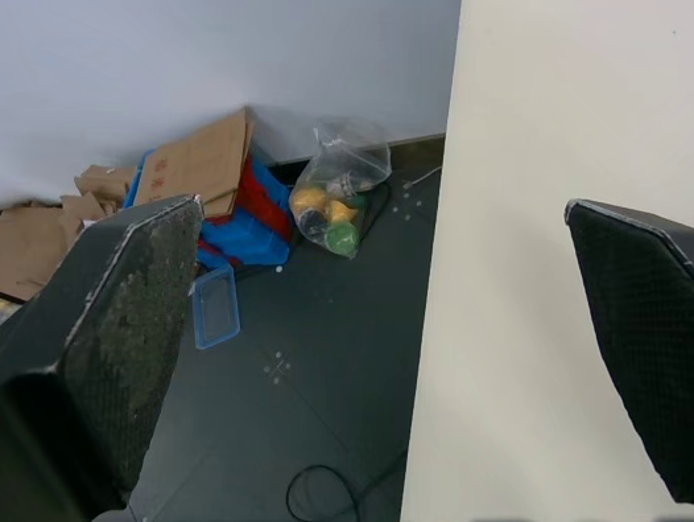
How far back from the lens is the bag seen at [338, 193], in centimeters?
Looks like 107.1 cm.

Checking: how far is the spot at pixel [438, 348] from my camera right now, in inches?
8.6 in.

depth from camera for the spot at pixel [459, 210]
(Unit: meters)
0.255 m or so.

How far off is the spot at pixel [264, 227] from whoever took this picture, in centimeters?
It's 109.6 cm away.

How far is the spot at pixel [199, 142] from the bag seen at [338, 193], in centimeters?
Approximately 29.4 cm.

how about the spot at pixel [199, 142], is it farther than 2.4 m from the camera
nope

